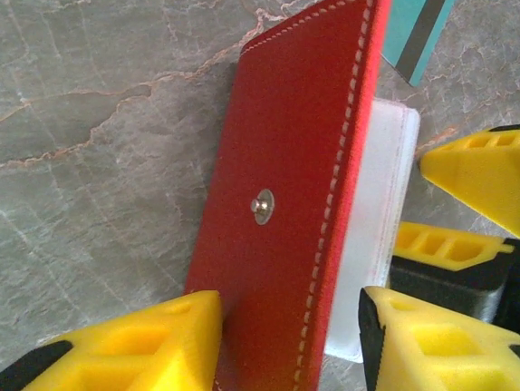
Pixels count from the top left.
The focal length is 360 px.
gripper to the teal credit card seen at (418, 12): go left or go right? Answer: Right.
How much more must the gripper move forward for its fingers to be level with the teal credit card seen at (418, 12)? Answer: 14.0 centimeters.
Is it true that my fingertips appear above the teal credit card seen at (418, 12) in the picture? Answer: No.
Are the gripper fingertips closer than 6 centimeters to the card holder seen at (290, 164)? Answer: Yes.
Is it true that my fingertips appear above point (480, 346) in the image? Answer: Yes.
